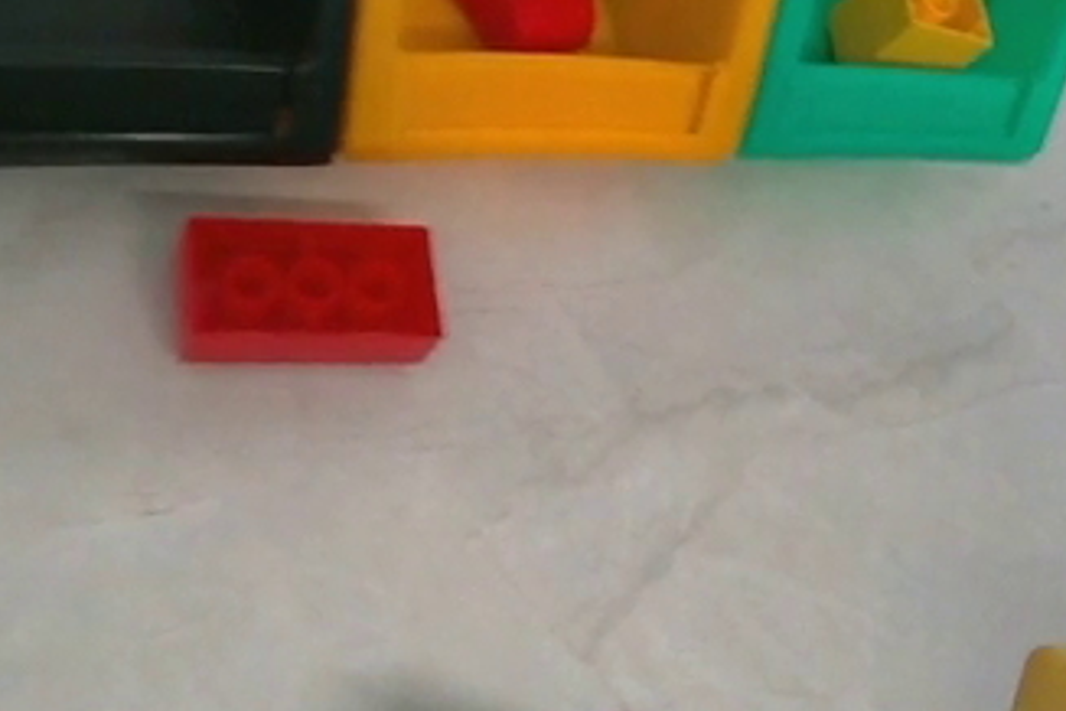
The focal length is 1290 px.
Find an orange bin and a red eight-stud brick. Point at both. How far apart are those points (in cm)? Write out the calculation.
Orange bin: at (533, 119), depth ~ 34.3 cm
Red eight-stud brick: at (311, 285), depth ~ 31.5 cm
Gap across the image ~ 7.1 cm
Depth gap = 34.3 - 31.5 = 2.8 cm
Distance = sqrt(gap across the image**2 + depth gap**2) = sqrt(7.1**2 + 2.8**2) = 7.6 cm
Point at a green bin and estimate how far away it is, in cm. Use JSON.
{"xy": [891, 119], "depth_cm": 39.1}
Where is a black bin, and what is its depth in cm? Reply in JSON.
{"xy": [63, 86], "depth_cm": 29.4}
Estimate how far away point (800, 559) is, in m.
0.355
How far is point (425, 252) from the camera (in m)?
0.330
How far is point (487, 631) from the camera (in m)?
0.315
